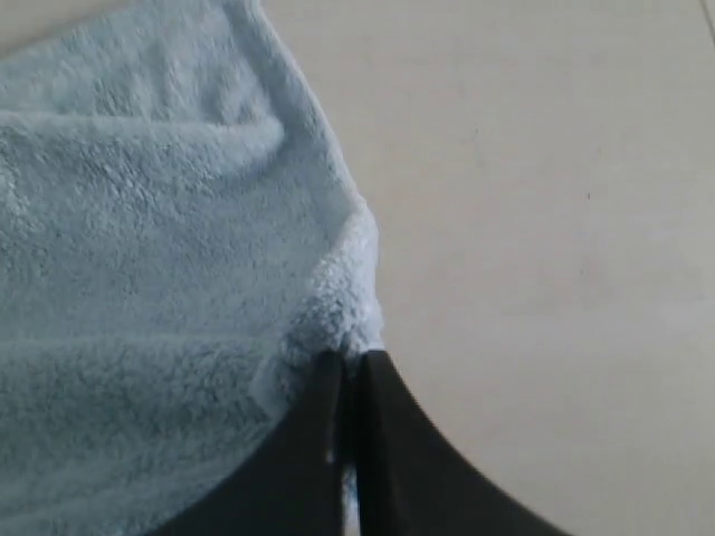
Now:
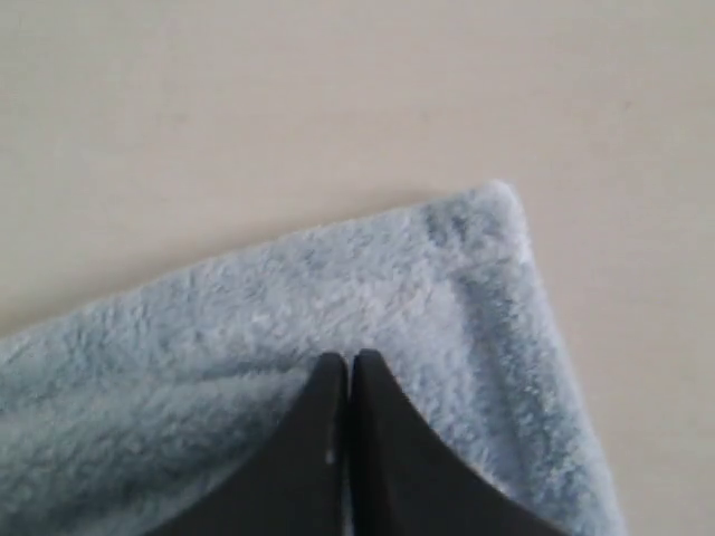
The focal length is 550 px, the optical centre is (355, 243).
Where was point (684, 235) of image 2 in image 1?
[367, 28]
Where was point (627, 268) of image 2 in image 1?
[341, 40]
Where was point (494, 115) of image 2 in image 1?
out of view
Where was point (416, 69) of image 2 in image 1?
out of view
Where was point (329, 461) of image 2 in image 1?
on the gripper
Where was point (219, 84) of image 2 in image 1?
out of view
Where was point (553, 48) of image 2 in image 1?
out of view
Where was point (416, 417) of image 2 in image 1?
on the gripper
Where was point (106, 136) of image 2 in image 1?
out of view
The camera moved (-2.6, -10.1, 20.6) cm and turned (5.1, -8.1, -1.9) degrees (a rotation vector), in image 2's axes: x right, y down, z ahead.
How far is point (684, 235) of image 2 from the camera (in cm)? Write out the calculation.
Match in image 1: (367, 28)
Lens distortion: small
Without the rotation = (367, 28) rotated by (-5.1, 8.1, 1.9) degrees = (450, 82)
Disparity in x = 450 - 684 = -234 px
Pixels from centre = 450 - 355 = 95 px
Depth = (focal length * move right - pixels from centre * move ahead) / disparity = (550 * (-2.6) - 95 * 20.6) / (-234) = (-1430 - 1957) / (-234) = -3387 / (-234) = 14.5 cm
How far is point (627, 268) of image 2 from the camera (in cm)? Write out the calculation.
Match in image 1: (341, 40)
Lens distortion: small
Without the rotation = (341, 40) rotated by (-5.1, 8.1, 1.9) degrees = (424, 94)
Disparity in x = 424 - 627 = -203 px
Pixels from centre = 424 - 355 = 69 px
Depth = (focal length * move right - pixels from centre * move ahead) / disparity = (550 * (-2.6) - 69 * 20.6) / (-203) = (-1430 - 1421.4) / (-203) = -2851.4 / (-203) = 14.0 cm
